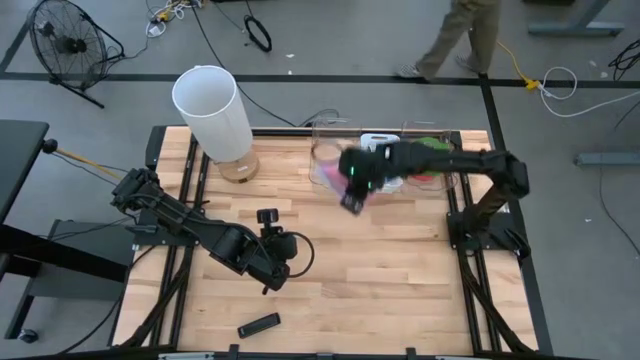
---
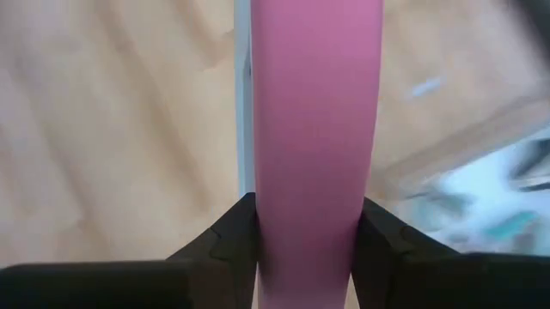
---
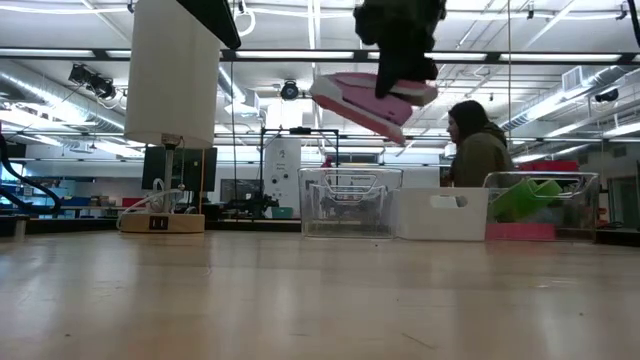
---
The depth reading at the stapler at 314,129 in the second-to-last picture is 8 centimetres.
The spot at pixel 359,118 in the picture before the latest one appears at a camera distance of 8 centimetres.
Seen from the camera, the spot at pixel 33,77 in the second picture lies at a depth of 33 centimetres.
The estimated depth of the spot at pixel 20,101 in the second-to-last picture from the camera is 33 centimetres.
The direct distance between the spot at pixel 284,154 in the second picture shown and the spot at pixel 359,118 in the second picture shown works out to 2 centimetres.
